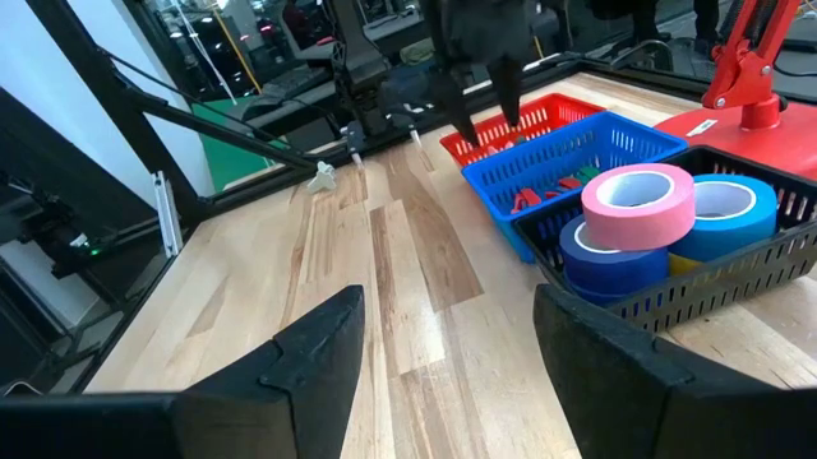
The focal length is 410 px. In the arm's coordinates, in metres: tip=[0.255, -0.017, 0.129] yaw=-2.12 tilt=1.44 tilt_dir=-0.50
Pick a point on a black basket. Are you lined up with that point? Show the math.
Black basket: at (755, 276)
Where the gripper would land, going straight down: below the image
Offset right in the image: about 0.143 m
Offset up in the image: about 0.099 m
Image right, in the arm's axes = (cos(yaw), sin(yaw)) = (cos(-2.12), sin(-2.12)) = (-0.522, -0.853)
Image up, in the arm's axes = (-sin(yaw), cos(yaw)) = (0.853, -0.522)
Move = offset right * image right + offset up * image up = 0.143 * (-0.522, -0.853) + 0.099 * (0.853, -0.522) = (0.010, -0.174) m
Target = tip + move = (0.255, -0.017) + (0.010, -0.174) = (0.265, -0.191) m
Length of the move = sqrt(0.010^2 + (-0.174)^2) = 0.174 m
Lined up (within 0.02 m)? 0.174 >= 0.02, so no
